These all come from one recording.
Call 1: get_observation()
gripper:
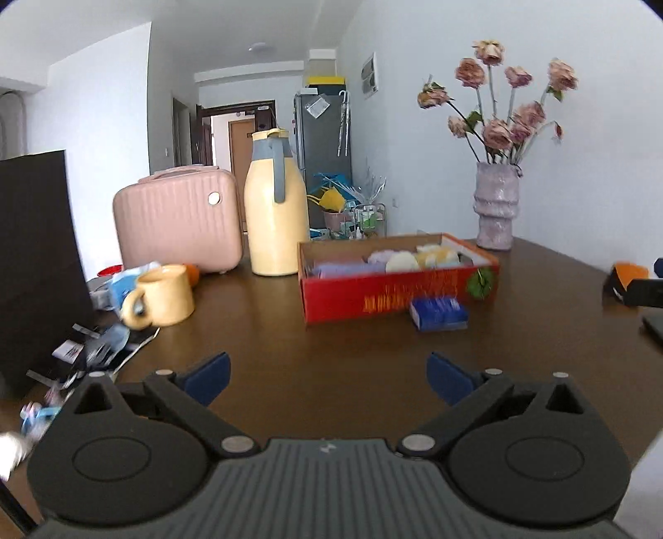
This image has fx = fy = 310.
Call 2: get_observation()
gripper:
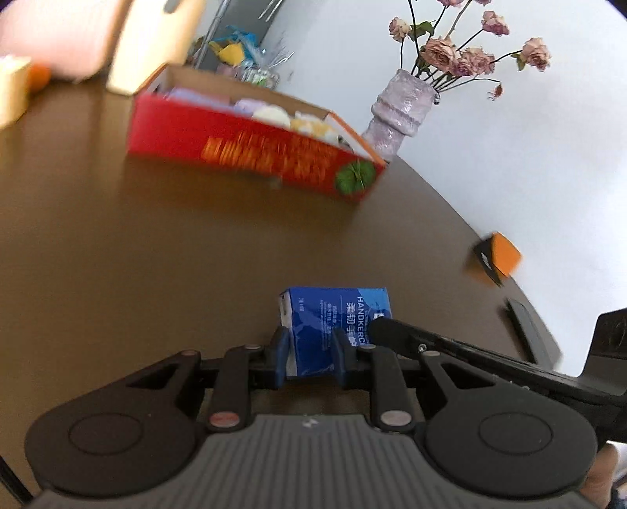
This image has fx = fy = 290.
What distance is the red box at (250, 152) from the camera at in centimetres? About 30.6 cm
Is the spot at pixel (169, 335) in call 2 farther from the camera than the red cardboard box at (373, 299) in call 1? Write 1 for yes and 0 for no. 0
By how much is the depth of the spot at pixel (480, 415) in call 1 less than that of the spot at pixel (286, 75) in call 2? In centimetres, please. 166.9 cm
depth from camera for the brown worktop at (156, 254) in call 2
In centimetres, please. About 18.8 cm
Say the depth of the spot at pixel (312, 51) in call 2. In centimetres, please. About 149.5 cm
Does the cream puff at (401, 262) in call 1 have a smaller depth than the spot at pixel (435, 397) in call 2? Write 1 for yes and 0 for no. 0
